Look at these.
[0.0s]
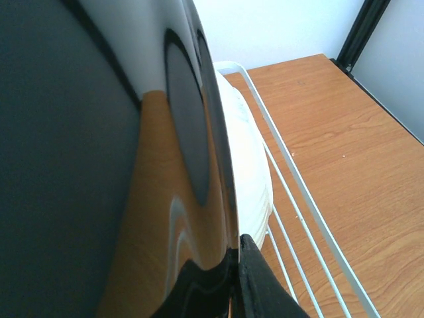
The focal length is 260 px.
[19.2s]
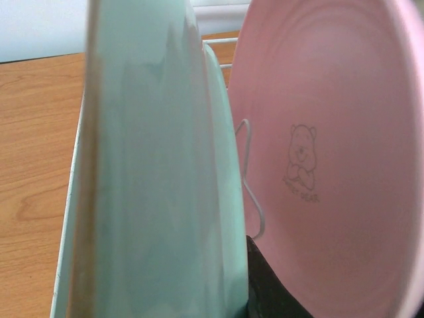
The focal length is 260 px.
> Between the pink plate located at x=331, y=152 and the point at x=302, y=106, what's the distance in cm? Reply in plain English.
3.4cm or so.
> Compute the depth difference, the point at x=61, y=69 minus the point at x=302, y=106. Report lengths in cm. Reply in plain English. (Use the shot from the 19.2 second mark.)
17.3cm behind.
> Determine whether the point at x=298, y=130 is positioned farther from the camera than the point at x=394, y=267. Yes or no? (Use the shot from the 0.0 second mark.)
Yes.
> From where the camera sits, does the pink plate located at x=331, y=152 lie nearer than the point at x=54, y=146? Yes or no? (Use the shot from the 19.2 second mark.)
Yes.
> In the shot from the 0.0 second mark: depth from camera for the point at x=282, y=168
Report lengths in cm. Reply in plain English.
Around 37.4cm.
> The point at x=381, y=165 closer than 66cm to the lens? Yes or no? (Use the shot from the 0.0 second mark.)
Yes.
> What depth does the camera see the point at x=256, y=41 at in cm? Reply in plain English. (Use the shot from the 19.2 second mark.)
Depth: 17.3cm.
